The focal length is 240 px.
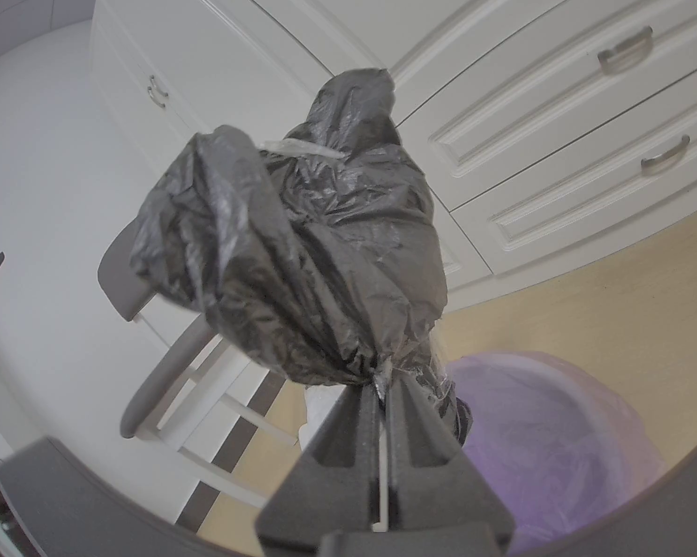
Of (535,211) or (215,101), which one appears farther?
(215,101)

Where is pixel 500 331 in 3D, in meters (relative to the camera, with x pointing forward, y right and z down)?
(0.459, 0.322, 0.122)

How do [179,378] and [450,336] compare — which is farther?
[450,336]

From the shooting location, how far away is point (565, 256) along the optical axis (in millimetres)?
370

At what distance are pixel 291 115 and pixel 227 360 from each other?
447mm

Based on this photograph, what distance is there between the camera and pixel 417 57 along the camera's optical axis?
258mm

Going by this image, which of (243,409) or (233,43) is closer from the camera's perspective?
(233,43)

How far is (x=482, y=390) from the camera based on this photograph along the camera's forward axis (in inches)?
7.21

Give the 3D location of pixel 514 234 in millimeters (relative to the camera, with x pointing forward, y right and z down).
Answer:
(388, 312, -76)

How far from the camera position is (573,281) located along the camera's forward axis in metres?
0.370

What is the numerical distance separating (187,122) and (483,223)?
804mm

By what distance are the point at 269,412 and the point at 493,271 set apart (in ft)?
3.405

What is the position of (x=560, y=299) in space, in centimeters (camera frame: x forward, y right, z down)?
(37.7, 41.8, 5.5)

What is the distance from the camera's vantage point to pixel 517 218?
0.364 meters

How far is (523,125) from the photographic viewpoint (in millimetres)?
258

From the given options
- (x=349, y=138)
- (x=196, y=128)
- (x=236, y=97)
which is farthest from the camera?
(x=196, y=128)

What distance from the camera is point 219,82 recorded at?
413mm

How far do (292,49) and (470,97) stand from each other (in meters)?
0.321

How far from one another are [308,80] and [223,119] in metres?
0.268

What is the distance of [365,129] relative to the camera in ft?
0.245

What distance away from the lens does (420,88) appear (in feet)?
0.950

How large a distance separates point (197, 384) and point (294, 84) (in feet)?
1.703

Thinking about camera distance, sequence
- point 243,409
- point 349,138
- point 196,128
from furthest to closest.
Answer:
point 243,409 > point 196,128 > point 349,138
